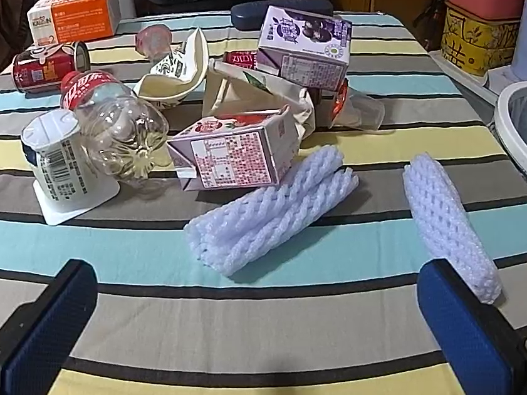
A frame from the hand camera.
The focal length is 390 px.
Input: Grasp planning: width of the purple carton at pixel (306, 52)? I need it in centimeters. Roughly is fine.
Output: Probably around 7cm.
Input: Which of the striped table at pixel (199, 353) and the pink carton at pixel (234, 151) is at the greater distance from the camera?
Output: It would be the pink carton.
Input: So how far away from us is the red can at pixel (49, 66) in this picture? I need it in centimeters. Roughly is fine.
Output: Around 36cm.
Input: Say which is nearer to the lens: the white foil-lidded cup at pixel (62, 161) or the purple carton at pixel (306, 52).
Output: The white foil-lidded cup, I think.
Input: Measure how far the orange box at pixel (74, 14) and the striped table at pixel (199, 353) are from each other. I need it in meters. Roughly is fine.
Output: Around 0.48m, point to point.
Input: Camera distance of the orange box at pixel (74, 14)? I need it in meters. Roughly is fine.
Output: I'd estimate 0.47m.
